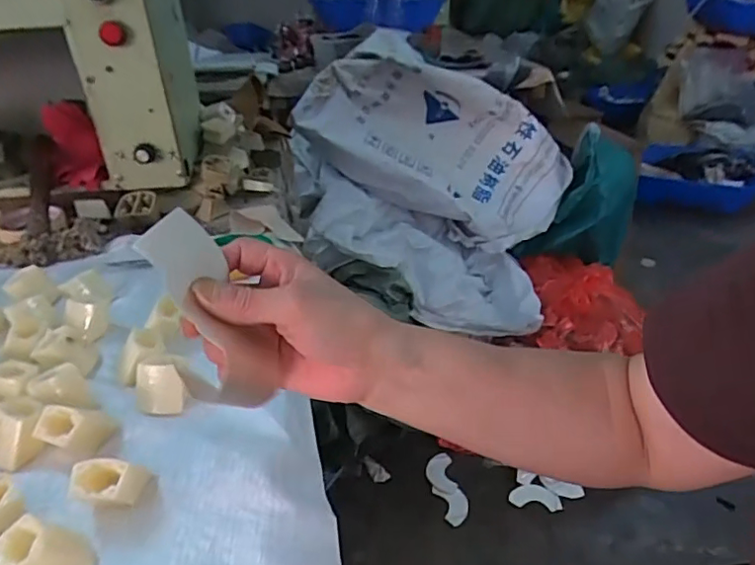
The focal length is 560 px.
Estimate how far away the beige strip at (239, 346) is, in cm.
30.8
